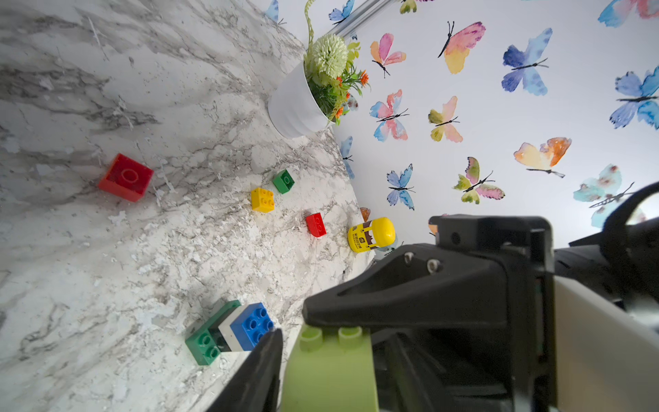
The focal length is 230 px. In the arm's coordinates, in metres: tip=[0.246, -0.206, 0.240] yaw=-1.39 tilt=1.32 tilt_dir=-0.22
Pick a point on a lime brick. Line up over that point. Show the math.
Lime brick: pixel (331, 371)
Spot straight below the gripper: (332, 340)
Error right in the picture ≈ -0.016 m
Error up in the picture ≈ -0.011 m
Picture right, in the arm's axes = (cos(yaw), sin(yaw)) = (cos(-1.39), sin(-1.39)) = (0.180, -0.984)
Picture up, in the arm's axes = (-sin(yaw), cos(yaw)) = (0.984, 0.180)
Move = error right × picture right + error up × picture up = -0.016 × (0.180, -0.984) + (-0.011) × (0.984, 0.180) = (-0.014, 0.014) m
Goal = tip + move = (0.246, -0.206) + (-0.014, 0.014) = (0.232, -0.192) m
Distance to move = √((-0.014)² + 0.014²) = 0.01980 m
Lined up before moving (within 0.02 m)? 0.01980 < 0.02, so yes
